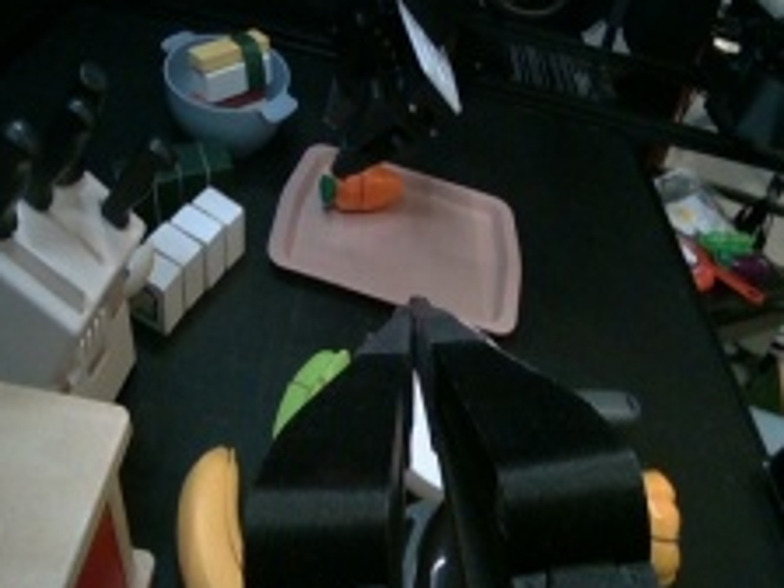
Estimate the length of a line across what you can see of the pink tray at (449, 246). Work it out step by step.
Actual size ≈ 22.3 cm
Edge pixels: (280, 201), (518, 271)
Size in pixels = √((518 − 280)² + (271 − 201)²) = 248 px
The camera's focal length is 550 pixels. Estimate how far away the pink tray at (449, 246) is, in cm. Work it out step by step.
Distance = focal length × actual size ÷ size in pixels = 550 × 22.3 ÷ 248 = 49.5 cm
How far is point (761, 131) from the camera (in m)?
0.724
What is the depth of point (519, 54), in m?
0.814
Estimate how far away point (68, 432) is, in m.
0.228
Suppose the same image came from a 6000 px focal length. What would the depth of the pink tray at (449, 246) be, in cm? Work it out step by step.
Distance = focal length × actual size ÷ size in pixels = 6000 × 22.3 ÷ 248 = 539.5 cm
